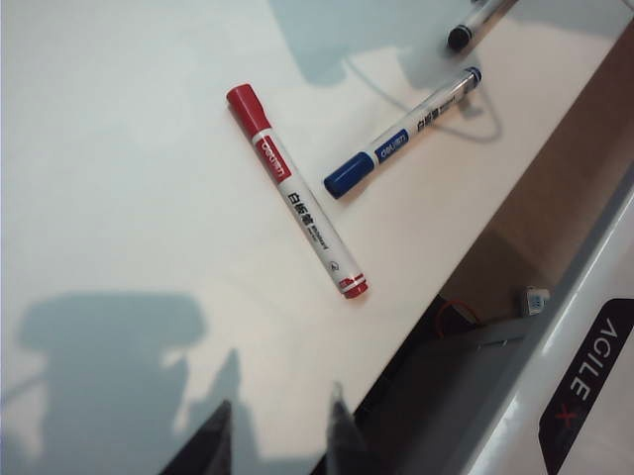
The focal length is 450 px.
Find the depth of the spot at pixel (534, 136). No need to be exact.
About 34 centimetres from the camera.
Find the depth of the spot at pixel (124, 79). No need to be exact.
About 27 centimetres from the camera.
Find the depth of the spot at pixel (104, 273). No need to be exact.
About 24 centimetres from the camera.
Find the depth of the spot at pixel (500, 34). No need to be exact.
About 35 centimetres from the camera.
